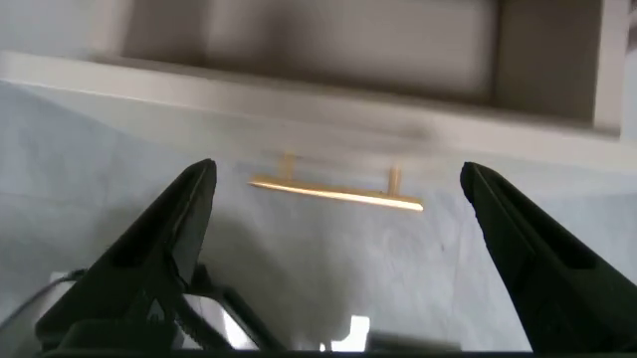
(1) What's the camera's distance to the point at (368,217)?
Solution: 364 mm
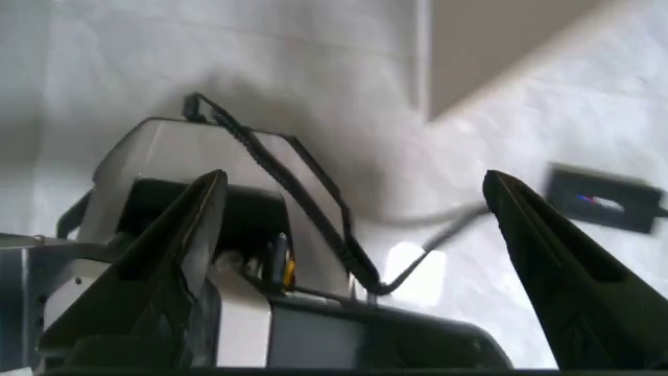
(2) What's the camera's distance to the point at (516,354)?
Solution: 769 mm
